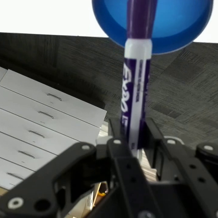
The camera sees the cup @ (169,45) at a depth of 160 millimetres.
Measured point to point, the marker @ (136,84) and the cup @ (169,45) are 43 millimetres apart.
From the look of it, the spot at pixel (78,86) is 1616 millimetres from the camera.
The spot at pixel (78,86) lies at a distance from the spot at pixel (204,62) of about 863 millimetres.
The straight-line distance between the spot at pixel (185,117) and the spot at pixel (129,42) is 1483 millimetres.
The marker @ (136,84) is at a depth of 140 millimetres.
The spot at pixel (204,62) is at a depth of 1068 millimetres.
The range from the camera to the spot at pixel (121,90) is 1488 millimetres.
